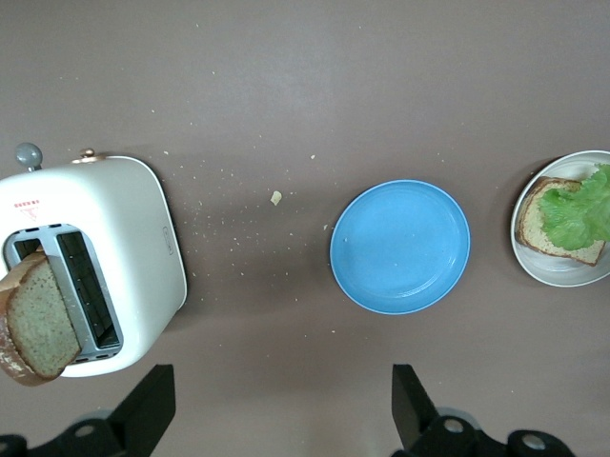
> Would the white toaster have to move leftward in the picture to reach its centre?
no
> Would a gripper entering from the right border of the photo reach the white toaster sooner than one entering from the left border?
no
